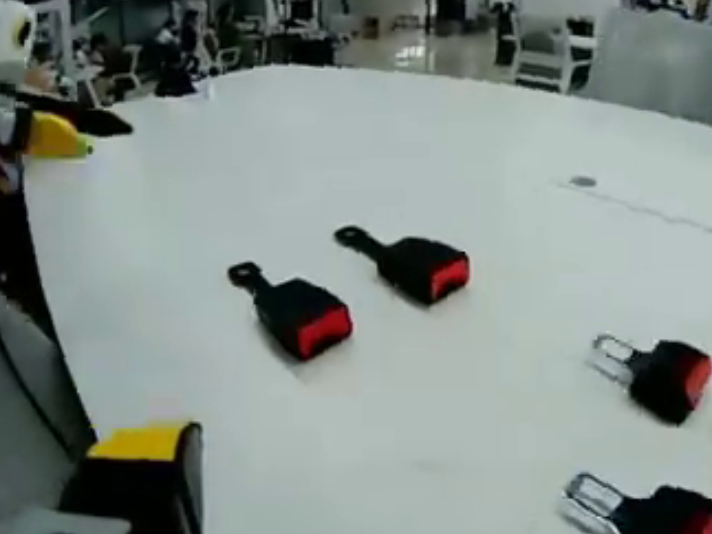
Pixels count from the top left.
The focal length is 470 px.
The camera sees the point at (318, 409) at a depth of 283 millimetres.
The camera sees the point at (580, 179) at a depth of 561 millimetres.
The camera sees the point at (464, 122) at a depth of 802 millimetres.
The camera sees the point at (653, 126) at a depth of 801 millimetres.
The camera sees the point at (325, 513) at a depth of 221 millimetres.
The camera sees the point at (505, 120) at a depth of 820 millimetres.
